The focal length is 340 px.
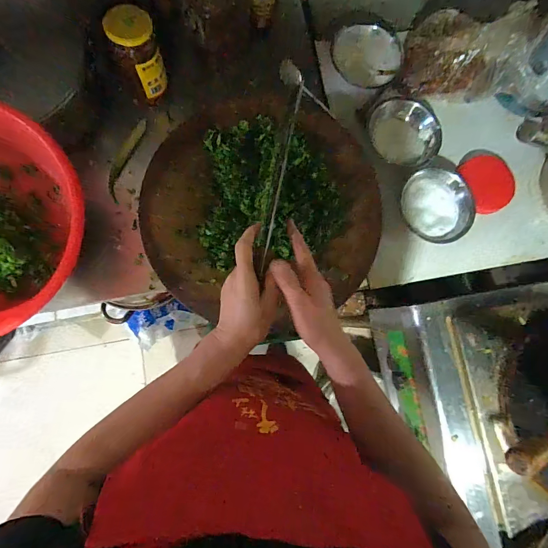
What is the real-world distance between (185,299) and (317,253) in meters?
0.26

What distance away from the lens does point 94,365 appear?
56.86 inches

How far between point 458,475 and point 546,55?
82.9 cm

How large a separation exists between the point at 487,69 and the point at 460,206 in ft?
0.92

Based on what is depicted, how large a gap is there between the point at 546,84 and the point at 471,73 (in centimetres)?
14.6

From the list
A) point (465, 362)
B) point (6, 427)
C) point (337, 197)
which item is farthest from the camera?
point (6, 427)

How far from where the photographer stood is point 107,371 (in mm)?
1439

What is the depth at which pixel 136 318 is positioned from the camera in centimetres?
110.5

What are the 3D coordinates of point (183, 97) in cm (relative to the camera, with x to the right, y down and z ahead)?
(-20.1, -39.2, 72.9)

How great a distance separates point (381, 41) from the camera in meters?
0.76

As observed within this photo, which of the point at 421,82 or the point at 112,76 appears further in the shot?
the point at 421,82

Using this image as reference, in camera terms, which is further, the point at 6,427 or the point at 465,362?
the point at 6,427

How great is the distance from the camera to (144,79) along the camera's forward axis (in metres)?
0.65

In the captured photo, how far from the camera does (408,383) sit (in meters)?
0.80

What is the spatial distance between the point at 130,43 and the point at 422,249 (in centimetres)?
70.1

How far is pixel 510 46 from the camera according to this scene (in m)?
0.66

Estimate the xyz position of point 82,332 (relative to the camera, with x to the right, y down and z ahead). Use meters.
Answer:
(-0.757, 0.232, 1.310)

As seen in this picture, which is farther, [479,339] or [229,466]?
[479,339]

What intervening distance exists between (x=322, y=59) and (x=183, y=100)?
336 millimetres

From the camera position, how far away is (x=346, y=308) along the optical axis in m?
1.14

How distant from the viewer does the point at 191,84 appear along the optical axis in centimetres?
71.9

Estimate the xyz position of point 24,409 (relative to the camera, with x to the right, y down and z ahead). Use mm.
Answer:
(-1038, 561, 1374)

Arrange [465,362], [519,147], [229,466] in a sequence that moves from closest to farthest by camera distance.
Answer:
[229,466], [465,362], [519,147]
